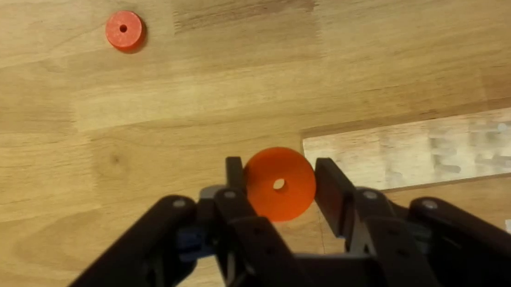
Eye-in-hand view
Find the distance between the redder disc at (131, 38) and the camera. Tell me briefly.
Roughly 12.5 inches from the viewpoint.
What does the redder disc at (131, 38) measure across? Tell me briefly.
roughly 1.5 inches
